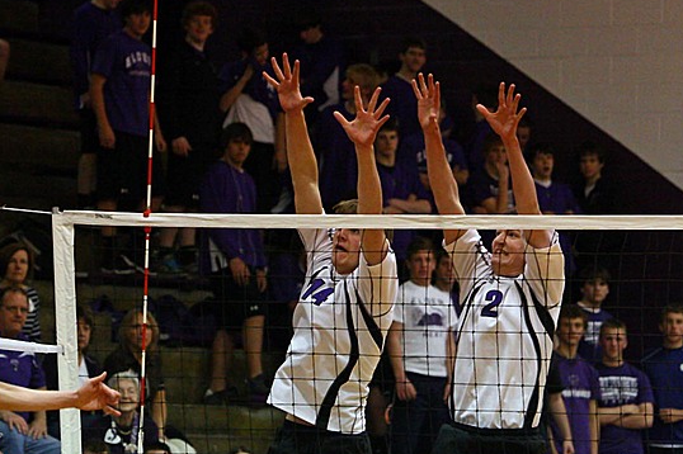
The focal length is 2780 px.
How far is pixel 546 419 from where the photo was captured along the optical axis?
18710 mm

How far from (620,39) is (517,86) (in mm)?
969

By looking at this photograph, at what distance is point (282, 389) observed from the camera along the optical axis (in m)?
13.1

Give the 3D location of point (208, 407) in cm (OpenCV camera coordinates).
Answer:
(-96, 131, 2011)

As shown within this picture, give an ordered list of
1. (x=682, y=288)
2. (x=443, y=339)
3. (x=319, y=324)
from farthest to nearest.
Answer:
(x=682, y=288) → (x=443, y=339) → (x=319, y=324)

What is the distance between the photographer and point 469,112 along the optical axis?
2394 cm

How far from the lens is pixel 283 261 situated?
22084 millimetres

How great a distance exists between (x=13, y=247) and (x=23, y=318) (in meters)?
0.87

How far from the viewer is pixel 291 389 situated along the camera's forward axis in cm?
1299

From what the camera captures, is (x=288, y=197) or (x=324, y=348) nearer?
(x=324, y=348)

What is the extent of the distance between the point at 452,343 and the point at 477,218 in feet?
17.6

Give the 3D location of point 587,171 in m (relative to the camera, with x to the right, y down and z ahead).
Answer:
(1.99, -0.45, 22.56)

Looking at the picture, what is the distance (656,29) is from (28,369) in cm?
735

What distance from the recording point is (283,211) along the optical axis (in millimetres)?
22191

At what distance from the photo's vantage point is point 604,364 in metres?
19.6

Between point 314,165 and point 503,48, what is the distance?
1019cm

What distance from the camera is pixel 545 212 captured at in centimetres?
2120

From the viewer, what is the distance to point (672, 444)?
62.7ft

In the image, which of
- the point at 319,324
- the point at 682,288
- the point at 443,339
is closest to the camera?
the point at 319,324

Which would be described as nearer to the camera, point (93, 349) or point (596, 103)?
point (93, 349)

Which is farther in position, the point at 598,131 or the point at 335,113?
the point at 598,131

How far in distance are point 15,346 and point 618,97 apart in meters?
10.8

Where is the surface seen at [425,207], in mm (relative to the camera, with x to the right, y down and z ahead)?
(648, -151, 21321)
